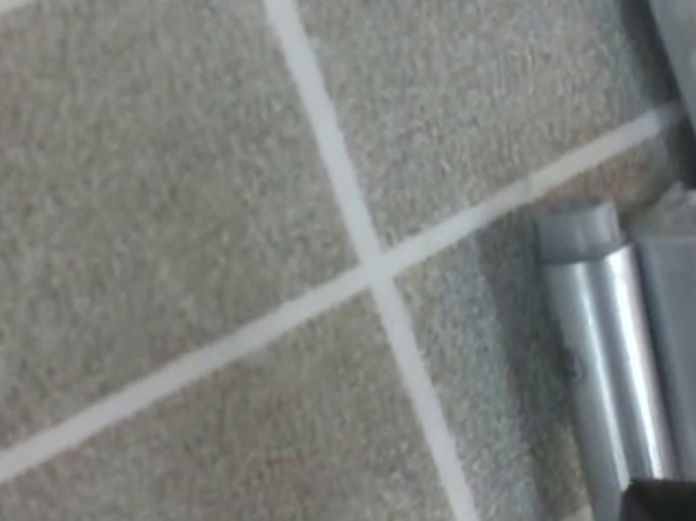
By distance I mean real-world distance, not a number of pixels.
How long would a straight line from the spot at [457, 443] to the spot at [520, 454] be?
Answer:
8 mm
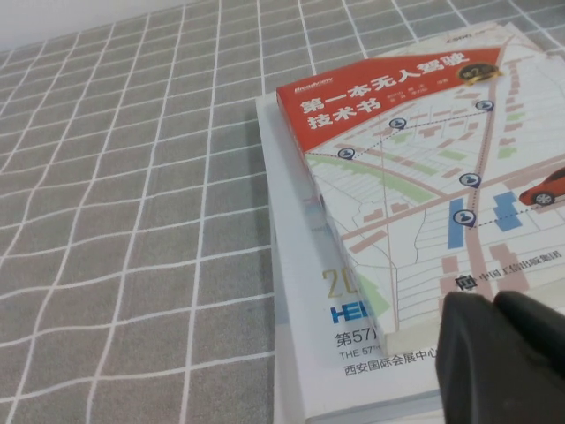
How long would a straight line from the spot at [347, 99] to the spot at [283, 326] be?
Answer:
174 mm
